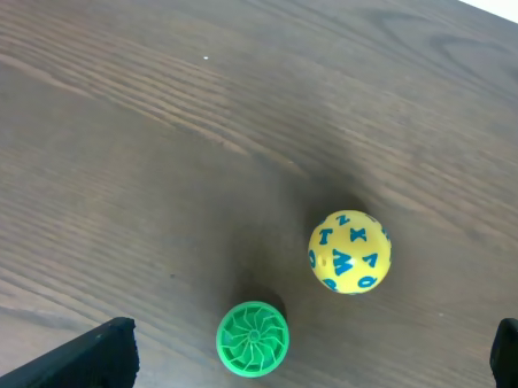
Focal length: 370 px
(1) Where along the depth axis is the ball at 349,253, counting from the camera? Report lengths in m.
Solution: Around 0.264m.
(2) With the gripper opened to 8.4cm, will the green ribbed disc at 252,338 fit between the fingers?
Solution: Yes.
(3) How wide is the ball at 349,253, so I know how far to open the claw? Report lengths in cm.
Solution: Around 6.1cm.
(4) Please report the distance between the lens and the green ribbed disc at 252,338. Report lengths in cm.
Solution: Around 26.2cm.
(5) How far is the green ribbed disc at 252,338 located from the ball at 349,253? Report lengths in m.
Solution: Around 0.091m.
